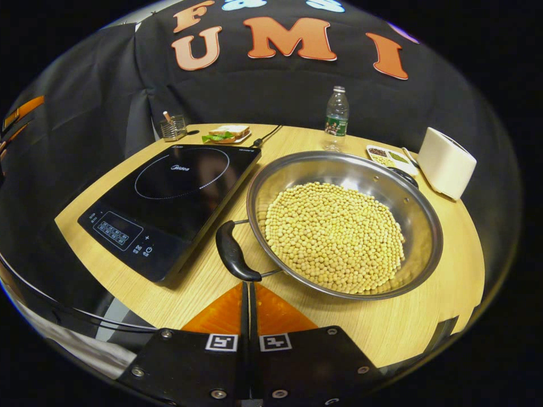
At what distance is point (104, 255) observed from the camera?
19.7 cm

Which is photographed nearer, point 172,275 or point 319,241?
point 172,275

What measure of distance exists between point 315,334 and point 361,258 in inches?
6.90

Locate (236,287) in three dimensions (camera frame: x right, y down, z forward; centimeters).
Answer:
(-2.7, 7.9, 13.2)

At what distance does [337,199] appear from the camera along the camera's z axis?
29.2cm

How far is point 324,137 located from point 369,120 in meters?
0.358

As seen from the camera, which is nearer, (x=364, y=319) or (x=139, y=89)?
(x=364, y=319)

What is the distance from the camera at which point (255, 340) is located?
6.8 cm

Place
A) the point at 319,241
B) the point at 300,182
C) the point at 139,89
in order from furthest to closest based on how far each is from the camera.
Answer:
the point at 139,89 > the point at 300,182 > the point at 319,241

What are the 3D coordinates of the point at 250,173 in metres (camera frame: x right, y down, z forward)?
(-0.043, -0.073, 0.383)

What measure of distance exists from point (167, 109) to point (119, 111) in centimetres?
28.6

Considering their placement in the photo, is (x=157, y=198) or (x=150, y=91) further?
(x=150, y=91)

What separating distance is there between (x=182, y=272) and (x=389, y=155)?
62.3 centimetres

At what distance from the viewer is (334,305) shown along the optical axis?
173mm

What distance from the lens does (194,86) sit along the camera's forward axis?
66.0 cm

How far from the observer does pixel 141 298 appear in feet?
0.516

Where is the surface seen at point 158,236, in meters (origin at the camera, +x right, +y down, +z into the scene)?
(-0.143, 0.048, 0.195)

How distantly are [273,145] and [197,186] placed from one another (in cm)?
32.7

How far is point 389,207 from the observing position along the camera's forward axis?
0.268 meters

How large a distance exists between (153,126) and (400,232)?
1.141 meters

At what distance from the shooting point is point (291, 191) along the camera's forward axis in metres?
0.299

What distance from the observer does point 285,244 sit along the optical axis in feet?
0.753

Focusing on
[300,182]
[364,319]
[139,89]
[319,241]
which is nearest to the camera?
[364,319]
